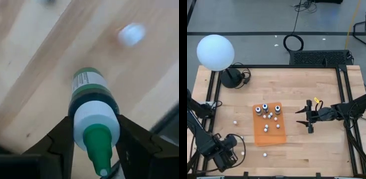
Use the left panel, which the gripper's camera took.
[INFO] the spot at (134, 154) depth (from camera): 2.9 in.
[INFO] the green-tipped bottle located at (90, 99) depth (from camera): 3.9 in.
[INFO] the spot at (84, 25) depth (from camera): 6.9 in.
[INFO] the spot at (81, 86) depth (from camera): 4.6 in.
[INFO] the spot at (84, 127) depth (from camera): 3.3 in.
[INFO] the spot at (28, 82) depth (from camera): 7.6 in.
